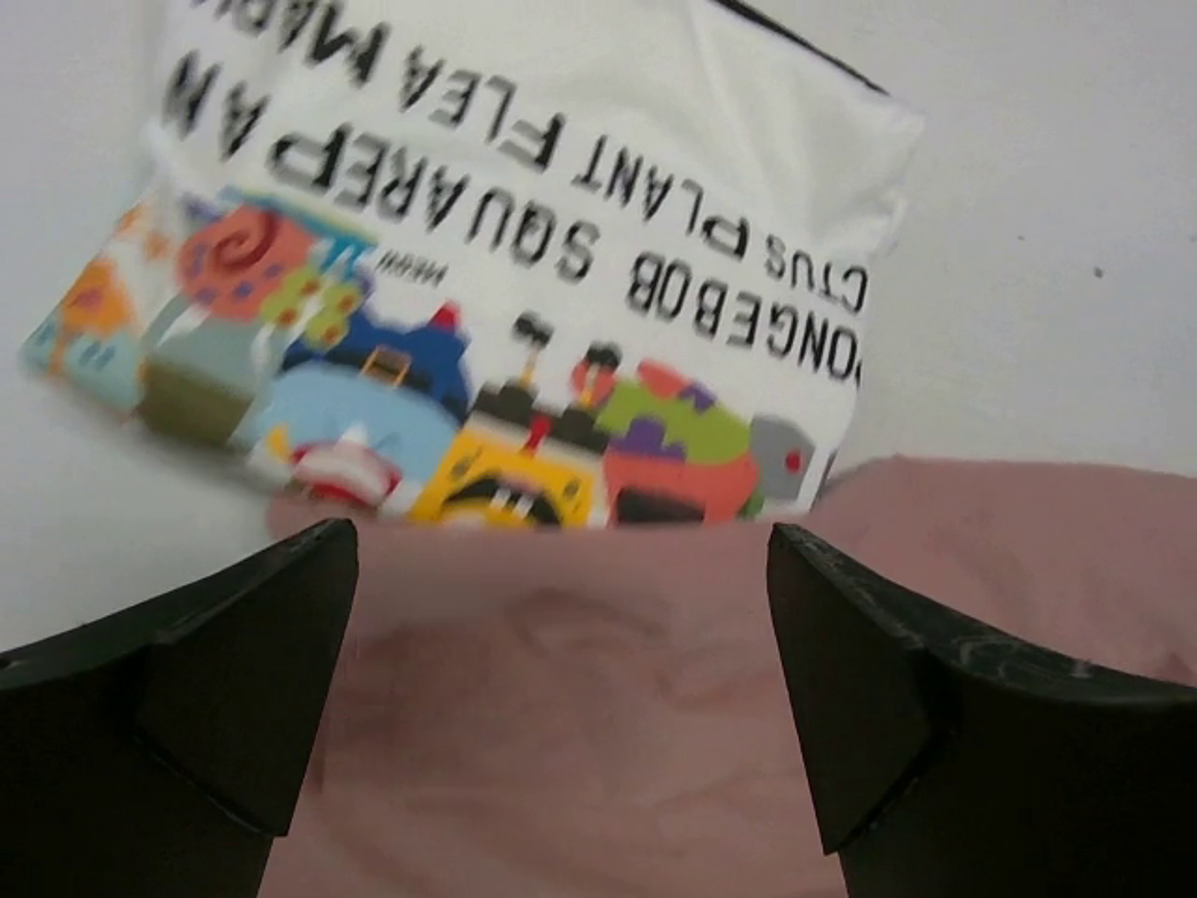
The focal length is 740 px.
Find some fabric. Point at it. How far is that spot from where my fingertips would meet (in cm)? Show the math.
Where the fingertips would meet: pixel (557, 538), depth ≈ 14.9 cm
Fabric: pixel (496, 272), depth ≈ 24.2 cm
Ahead = object depth - fingertip depth = 24.2 - 14.9 = 9.3 cm
Right of the fingertips ≈ -2.4 cm
Down from the fingertips ≈ -7.7 cm
Total distance = √(ahead² + right² + down²) = √(9.3² + (-2.4)² + (-7.7)²) = 12.3 cm
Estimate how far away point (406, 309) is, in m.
0.233
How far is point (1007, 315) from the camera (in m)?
0.391
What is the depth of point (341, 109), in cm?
23.2
